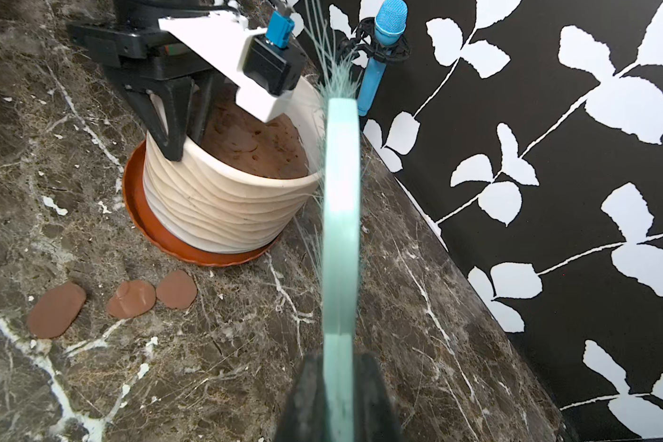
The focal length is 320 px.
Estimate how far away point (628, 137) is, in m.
0.47
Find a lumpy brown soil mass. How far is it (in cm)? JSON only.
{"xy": [261, 148], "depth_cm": 39.6}
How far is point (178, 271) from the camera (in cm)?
37.6
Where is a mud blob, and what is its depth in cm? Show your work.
Location: (56, 310)
Opposite edges: (39, 299), (72, 321)
Size in pixels = sqrt((72 - 39)^2 + (321 - 299)^2) = 40 px
True size: about 3.7 cm
Depth = focal length * true size / size in pixels = 320 * 3.7 / 40 = 29.6 cm
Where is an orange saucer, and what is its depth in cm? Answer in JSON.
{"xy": [144, 219], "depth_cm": 36.7}
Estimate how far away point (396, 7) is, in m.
0.47
